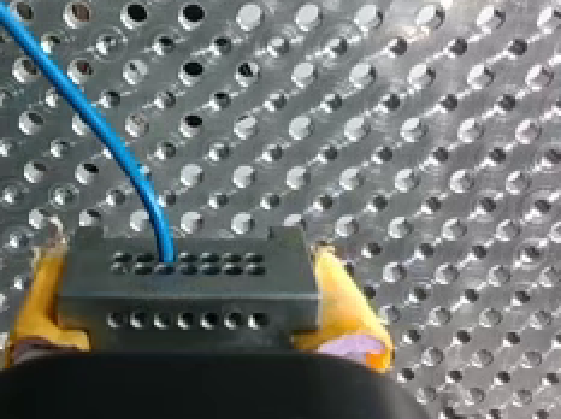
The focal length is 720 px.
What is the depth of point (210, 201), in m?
0.28
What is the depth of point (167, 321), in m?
0.11
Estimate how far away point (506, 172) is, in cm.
26.9
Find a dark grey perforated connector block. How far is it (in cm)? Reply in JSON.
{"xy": [227, 299], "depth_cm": 10.9}
